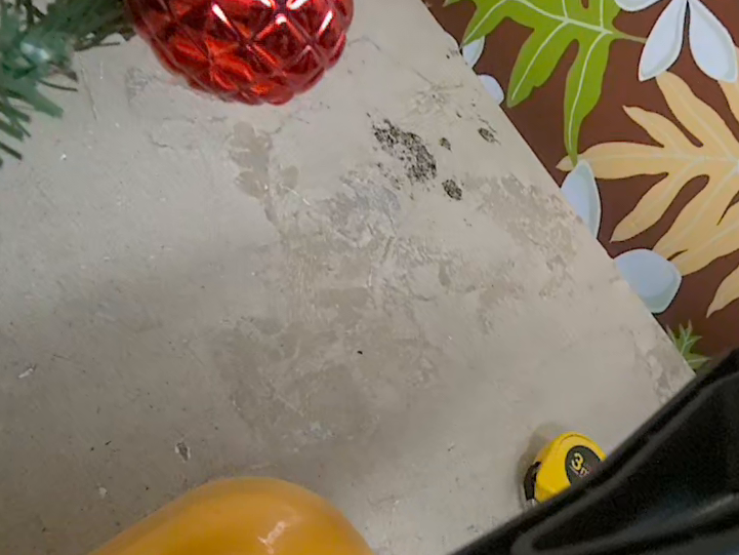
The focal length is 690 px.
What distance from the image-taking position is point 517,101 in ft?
2.431

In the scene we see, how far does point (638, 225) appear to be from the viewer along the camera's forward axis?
67.1cm

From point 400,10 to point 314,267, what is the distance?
12.64 inches

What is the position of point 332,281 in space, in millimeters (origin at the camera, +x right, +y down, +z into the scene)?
(-18, 5, 450)

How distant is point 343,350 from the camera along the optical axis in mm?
423

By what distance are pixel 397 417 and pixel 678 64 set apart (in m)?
0.416

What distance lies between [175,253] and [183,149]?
0.247ft

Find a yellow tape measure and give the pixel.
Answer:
(563, 464)

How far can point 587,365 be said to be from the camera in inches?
20.46

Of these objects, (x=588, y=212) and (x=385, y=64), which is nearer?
(x=385, y=64)

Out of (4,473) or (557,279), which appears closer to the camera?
(4,473)

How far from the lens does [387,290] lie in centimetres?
46.7

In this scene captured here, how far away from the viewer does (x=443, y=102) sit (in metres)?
0.626

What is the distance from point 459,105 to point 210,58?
1.560 feet

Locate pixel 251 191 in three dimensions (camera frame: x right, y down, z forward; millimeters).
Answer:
(-66, -46, 462)

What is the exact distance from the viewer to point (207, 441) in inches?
13.99

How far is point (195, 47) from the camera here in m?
0.188

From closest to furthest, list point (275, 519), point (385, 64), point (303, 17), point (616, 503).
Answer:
point (616, 503) → point (303, 17) → point (275, 519) → point (385, 64)
